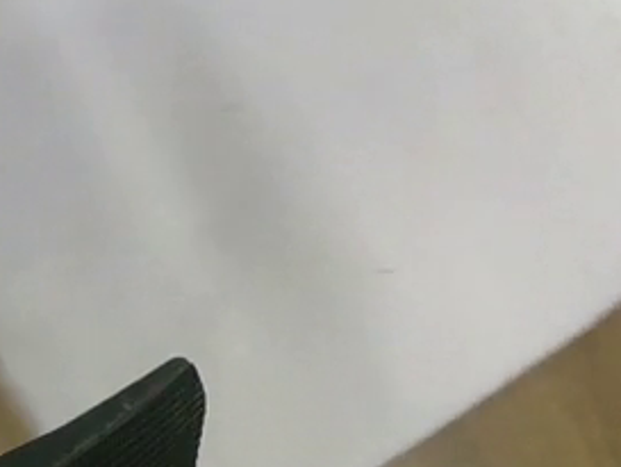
> Need depth of the spot at pixel 524,194 from the camera.
1) 75.6 centimeters
2) 47.4 centimeters
3) 18.7 centimeters
4) 29.8 centimeters
4
> Can you tell how far the spot at pixel 576,283 is from the camera?
1) 30.0 centimeters
2) 52.4 centimeters
3) 17.2 centimeters
1
> How much distance separates the camera from the spot at pixel 460,169?
1) 63.9 centimeters
2) 29.4 centimeters
3) 94.2 centimeters
4) 43.3 centimeters
2
> Tell me the distance from the viewpoint to the spot at pixel 265,381.
1) 28.1 centimeters
2) 40.0 centimeters
3) 56.9 centimeters
1
> Work out how far the spot at pixel 130,169 is from the camera's viewpoint.
1) 27.7 centimeters
2) 6.9 centimeters
3) 13.9 centimeters
1
> Does the spot at pixel 187,158 lie beyond 40 centimeters of the camera?
1) Yes
2) No
2
> Determine whether the spot at pixel 531,183 is positioned at a distance of less than 40 centimeters from the camera.
1) No
2) Yes
2
> How far apart are the spot at pixel 187,158 and the spot at pixel 460,169 in real space, point to point?
1) 8.7 centimeters
2) 5.8 centimeters
1
